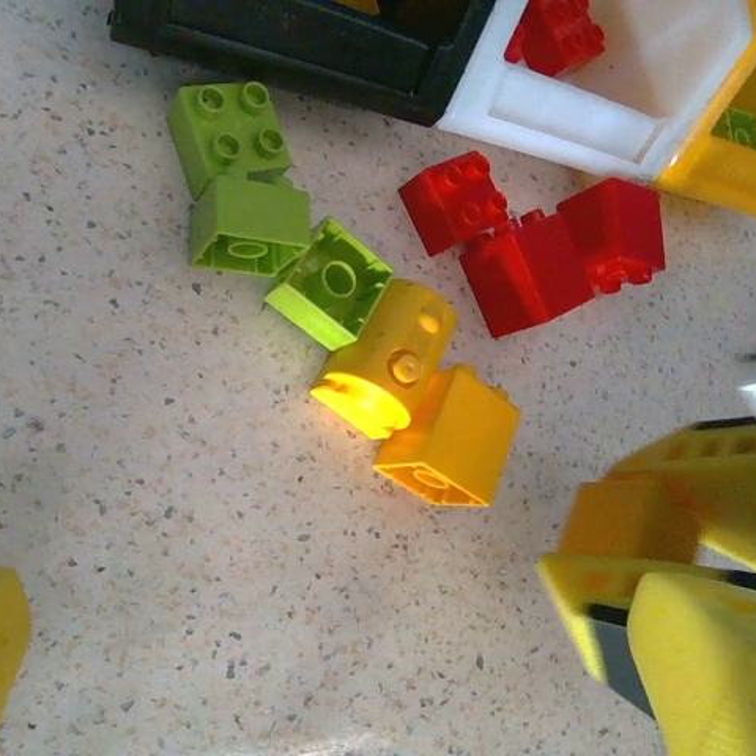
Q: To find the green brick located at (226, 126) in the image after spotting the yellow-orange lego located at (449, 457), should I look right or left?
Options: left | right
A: left
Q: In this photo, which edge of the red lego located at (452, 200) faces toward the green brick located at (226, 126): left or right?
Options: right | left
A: left
